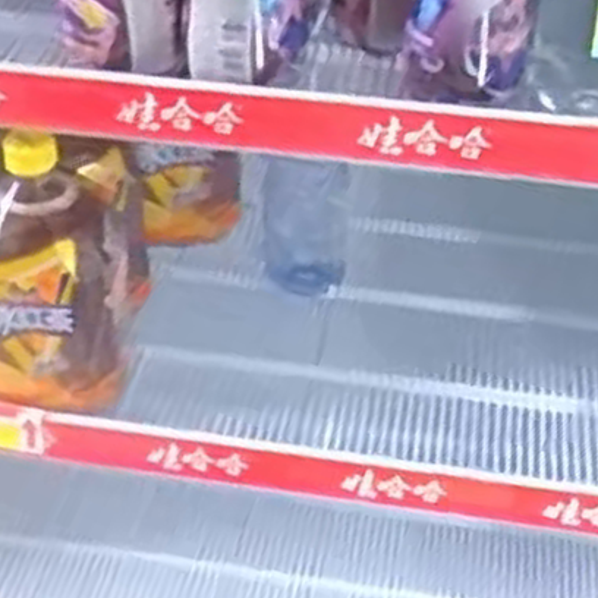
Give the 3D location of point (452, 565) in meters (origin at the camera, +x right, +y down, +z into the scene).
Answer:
(0.132, 0.227, 1.027)

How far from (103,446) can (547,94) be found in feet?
1.202

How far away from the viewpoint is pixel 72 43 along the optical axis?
2.006 ft

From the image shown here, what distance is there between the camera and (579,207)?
35.74 inches

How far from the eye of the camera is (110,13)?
0.594 metres

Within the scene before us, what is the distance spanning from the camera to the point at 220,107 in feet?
1.951

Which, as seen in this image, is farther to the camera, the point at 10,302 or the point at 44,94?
the point at 10,302

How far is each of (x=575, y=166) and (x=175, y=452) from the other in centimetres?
33.5

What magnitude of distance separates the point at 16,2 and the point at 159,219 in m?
0.220

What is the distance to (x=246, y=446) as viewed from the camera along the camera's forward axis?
2.491 ft

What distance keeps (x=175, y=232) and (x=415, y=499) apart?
285 millimetres

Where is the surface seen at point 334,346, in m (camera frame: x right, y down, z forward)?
(0.029, 0.038, 0.964)

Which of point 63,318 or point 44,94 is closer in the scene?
point 44,94

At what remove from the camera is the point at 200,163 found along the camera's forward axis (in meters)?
0.878

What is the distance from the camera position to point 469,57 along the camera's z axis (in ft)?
1.857

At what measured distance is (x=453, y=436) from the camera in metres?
0.839

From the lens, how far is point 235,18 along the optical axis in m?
0.579

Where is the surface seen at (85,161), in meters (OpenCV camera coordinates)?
(-0.140, -0.091, 0.766)

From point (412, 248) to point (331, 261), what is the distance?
3.11 inches

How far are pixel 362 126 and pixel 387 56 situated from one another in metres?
0.097
